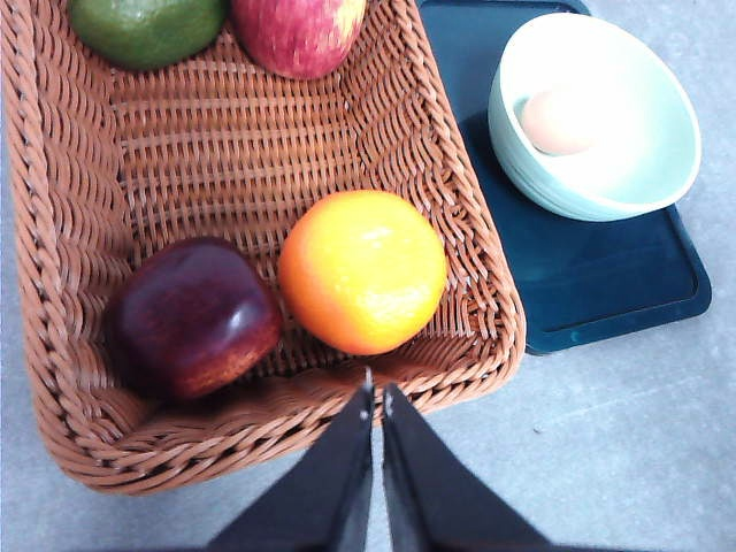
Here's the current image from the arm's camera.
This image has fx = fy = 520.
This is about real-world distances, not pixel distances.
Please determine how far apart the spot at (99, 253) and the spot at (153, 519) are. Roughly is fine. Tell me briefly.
Approximately 5 in.
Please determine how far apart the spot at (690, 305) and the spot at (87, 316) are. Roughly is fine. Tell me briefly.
Approximately 14 in.
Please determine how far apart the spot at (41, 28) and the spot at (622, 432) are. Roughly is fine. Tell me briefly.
Approximately 14 in.
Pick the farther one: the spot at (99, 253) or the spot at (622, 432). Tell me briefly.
The spot at (622, 432) is further.
